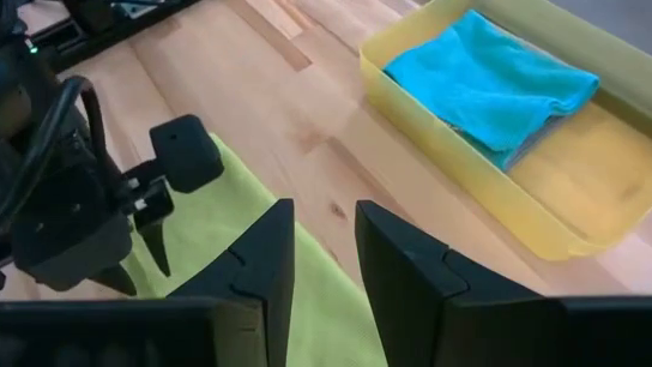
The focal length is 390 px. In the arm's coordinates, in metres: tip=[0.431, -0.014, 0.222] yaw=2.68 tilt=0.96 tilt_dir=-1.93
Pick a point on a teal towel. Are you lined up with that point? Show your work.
Teal towel: at (491, 84)
Going straight down, the gripper lands at: (355, 338)
Gap right in the picture ≈ 0.149 m
Gap up in the picture ≈ 0.218 m
Picture right, in the arm's axes = (cos(yaw), sin(yaw)) = (cos(2.68), sin(2.68)) = (-0.895, 0.445)
Picture up, in the arm's axes = (-sin(yaw), cos(yaw)) = (-0.445, -0.895)
Move = gap right * picture right + gap up * picture up = 0.149 * (-0.895, 0.445) + 0.218 * (-0.445, -0.895) = (-0.230, -0.129) m
New position = tip + move = (0.431, -0.014) + (-0.230, -0.129) = (0.201, -0.143) m
Distance to move = sqrt((-0.230)^2 + (-0.129)^2) = 0.264 m
Lined up (within 0.02 m)? 0.264 >= 0.02, so no
